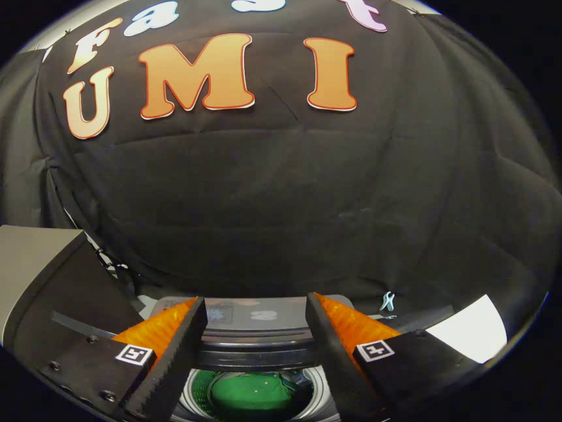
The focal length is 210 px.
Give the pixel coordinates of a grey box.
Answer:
(19, 273)

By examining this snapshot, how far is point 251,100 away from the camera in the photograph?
568mm

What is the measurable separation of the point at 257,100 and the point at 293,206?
43.2cm

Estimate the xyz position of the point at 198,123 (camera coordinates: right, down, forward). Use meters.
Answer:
(-0.251, -0.320, 0.589)

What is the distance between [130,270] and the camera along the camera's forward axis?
105.6 centimetres

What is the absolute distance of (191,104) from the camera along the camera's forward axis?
0.55 metres

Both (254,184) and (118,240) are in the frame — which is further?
(118,240)

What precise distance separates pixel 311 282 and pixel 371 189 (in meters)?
0.57

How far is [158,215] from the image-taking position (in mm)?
761

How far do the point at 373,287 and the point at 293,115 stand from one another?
1.03 metres

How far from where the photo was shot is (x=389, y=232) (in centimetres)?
83.1

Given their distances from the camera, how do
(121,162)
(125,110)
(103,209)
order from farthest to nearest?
1. (103,209)
2. (121,162)
3. (125,110)

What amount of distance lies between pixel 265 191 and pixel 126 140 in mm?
556

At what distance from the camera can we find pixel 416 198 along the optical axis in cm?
74.2

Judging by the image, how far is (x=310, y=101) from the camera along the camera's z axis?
1.919 feet

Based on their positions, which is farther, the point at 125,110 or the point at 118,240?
the point at 118,240

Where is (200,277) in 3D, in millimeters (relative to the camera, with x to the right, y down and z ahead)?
(-394, 381, 955)

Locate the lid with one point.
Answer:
[250, 322]

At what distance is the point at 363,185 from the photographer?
2.430 feet

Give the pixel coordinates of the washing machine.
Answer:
(254, 390)
